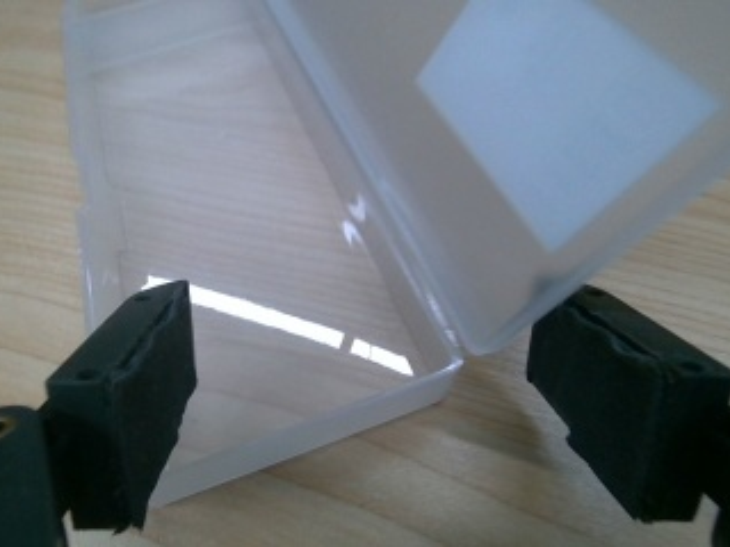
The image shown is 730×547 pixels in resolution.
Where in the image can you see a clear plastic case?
[215,263]

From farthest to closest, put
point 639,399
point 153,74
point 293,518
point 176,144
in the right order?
point 153,74, point 176,144, point 293,518, point 639,399

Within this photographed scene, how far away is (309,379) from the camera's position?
0.117 meters

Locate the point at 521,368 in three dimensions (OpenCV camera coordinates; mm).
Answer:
(35, 22, 117)

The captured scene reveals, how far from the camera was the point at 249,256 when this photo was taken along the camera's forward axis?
137 millimetres

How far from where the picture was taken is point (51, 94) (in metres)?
0.180

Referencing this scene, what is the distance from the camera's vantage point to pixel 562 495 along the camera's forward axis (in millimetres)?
104

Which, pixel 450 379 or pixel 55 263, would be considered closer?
pixel 450 379

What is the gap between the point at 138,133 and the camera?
0.165 meters

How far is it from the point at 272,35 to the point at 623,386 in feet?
0.570

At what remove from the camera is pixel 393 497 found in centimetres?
10.3

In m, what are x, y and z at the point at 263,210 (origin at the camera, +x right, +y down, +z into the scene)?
(-0.030, -0.019, 0.145)

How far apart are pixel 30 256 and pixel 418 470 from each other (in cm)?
12.4

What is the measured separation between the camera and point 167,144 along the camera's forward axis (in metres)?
0.161

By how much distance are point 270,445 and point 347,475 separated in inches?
0.71

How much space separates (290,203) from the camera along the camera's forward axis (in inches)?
5.77

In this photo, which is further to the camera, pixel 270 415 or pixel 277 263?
pixel 277 263

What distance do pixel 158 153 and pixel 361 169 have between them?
71mm
